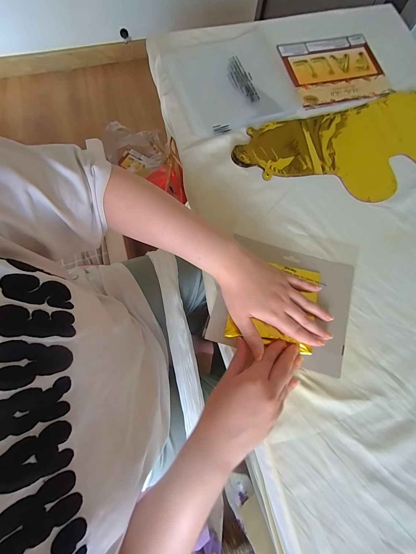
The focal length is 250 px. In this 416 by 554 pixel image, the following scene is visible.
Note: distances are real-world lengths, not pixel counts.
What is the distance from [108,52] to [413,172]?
68.05 inches

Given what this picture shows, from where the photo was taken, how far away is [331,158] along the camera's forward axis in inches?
17.77

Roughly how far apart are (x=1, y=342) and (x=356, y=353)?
1.313 feet

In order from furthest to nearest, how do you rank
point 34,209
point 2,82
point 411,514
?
point 2,82
point 411,514
point 34,209

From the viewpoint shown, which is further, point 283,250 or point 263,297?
point 283,250

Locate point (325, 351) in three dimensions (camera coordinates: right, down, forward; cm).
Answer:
(16.4, 10.4, 35.2)

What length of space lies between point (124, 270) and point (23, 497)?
1.442ft

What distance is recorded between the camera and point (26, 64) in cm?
138.1

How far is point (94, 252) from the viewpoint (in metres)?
0.71

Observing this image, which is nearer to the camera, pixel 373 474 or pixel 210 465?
pixel 210 465

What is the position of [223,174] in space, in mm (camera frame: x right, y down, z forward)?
(25, -171, 419)

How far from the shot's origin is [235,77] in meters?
0.47

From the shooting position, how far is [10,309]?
198mm

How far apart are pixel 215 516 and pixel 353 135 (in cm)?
103.7

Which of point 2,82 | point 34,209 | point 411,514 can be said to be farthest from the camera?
point 2,82

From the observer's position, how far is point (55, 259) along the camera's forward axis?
0.32 meters

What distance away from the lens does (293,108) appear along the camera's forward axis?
18.02 inches

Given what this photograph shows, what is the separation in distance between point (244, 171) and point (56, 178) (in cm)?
28.1

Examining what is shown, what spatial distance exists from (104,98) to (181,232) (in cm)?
167.4

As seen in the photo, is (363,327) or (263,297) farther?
(363,327)

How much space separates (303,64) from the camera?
490 millimetres

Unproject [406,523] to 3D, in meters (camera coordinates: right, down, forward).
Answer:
(0.237, 0.294, 0.299)

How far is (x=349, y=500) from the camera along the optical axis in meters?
0.30
